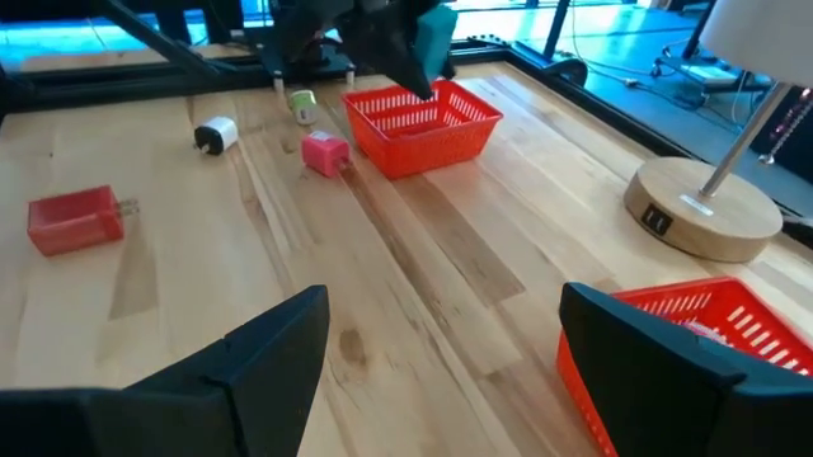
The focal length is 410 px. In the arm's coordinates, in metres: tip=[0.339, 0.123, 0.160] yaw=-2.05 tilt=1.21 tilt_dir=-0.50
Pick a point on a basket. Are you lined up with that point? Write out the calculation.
Basket: at (419, 135)
Going straight down, the gripper lands: below the image
Error right in the image ~ -0.002 m
Error up in the image ~ 0.311 m
Image right, in the arm's axes = (cos(yaw), sin(yaw)) = (cos(-2.05), sin(-2.05)) = (-0.461, -0.887)
Image up, in the arm's axes = (-sin(yaw), cos(yaw)) = (0.887, -0.461)
Move = error right * image right + error up * image up = -0.002 * (-0.461, -0.887) + 0.311 * (0.887, -0.461) = (0.277, -0.142) m
Target = tip + move = (0.339, 0.123) + (0.277, -0.142) = (0.616, -0.019) m
Distance to move = sqrt(0.277**2 + (-0.142)**2) = 0.311 m
Lined up (within 0.02 m)? 0.311 >= 0.02, so no
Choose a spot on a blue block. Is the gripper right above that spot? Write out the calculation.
Blue block: at (438, 20)
Going straight down, the gripper lands: below the image
Error right in the image ~ 0.007 m
Error up in the image ~ 0.264 m
Image right, in the arm's axes = (cos(yaw), sin(yaw)) = (cos(-2.05), sin(-2.05)) = (-0.461, -0.887)
Image up, in the arm's axes = (-sin(yaw), cos(yaw)) = (0.887, -0.461)
Move = error right * image right + error up * image up = 0.007 * (-0.461, -0.887) + 0.264 * (0.887, -0.461) = (0.231, -0.128) m
Target = tip + move = (0.339, 0.123) + (0.231, -0.128) = (0.570, -0.005) m
Distance to move = sqrt(0.231**2 + (-0.128)**2) = 0.264 m
Lined up (within 0.02 m)? 0.264 >= 0.02, so no
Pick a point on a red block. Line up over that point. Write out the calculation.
Red block: at (74, 220)
Going straight down, the gripper lands: below the image
Error right in the image ~ -0.275 m
Error up in the image ~ 0.175 m
Image right, in the arm's axes = (cos(yaw), sin(yaw)) = (cos(-2.05), sin(-2.05)) = (-0.461, -0.887)
Image up, in the arm's axes = (-sin(yaw), cos(yaw)) = (0.887, -0.461)
Move = error right * image right + error up * image up = -0.275 * (-0.461, -0.887) + 0.175 * (0.887, -0.461) = (0.282, 0.163) m
Target = tip + move = (0.339, 0.123) + (0.282, 0.163) = (0.621, 0.286) m
Distance to move = sqrt(0.282**2 + 0.163**2) = 0.326 m
Lined up to begin with (within 0.02 m)? 0.326 >= 0.02, so no
